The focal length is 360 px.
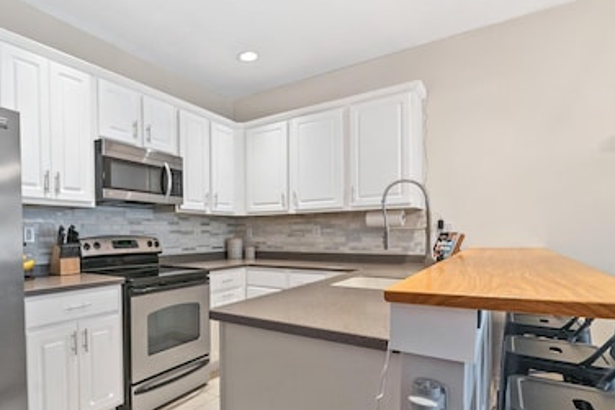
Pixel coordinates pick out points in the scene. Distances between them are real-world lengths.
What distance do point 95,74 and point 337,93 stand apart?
7.53 ft

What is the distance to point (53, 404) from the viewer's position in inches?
61.2

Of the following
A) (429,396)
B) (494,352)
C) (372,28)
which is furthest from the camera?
(372,28)

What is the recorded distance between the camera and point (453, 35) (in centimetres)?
339

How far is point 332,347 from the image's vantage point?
3.41ft

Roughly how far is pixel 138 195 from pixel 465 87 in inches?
108

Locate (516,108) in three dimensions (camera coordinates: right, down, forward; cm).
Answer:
(145, -69, 320)

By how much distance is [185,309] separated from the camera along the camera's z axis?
2.45m

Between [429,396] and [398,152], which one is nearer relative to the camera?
[429,396]

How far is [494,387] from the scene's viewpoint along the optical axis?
8.56 ft

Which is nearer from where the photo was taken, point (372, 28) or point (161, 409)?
point (161, 409)

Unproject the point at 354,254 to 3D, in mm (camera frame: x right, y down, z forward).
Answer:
(367, 496, 3646)

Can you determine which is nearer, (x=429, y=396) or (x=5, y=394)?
(x=429, y=396)

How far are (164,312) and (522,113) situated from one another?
3015 millimetres

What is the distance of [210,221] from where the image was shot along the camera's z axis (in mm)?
3824

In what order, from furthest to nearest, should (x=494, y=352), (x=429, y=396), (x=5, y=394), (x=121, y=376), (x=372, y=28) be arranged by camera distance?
(x=372, y=28) > (x=494, y=352) > (x=121, y=376) > (x=5, y=394) > (x=429, y=396)

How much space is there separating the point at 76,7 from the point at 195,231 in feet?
7.09

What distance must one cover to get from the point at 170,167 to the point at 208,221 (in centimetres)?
106

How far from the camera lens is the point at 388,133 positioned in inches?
129

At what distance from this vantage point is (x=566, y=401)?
1091 millimetres

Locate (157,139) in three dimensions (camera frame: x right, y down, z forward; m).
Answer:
(-1.28, -0.54, 2.79)

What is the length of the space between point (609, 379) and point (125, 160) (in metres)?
2.67

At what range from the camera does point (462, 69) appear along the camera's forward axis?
3.36 meters
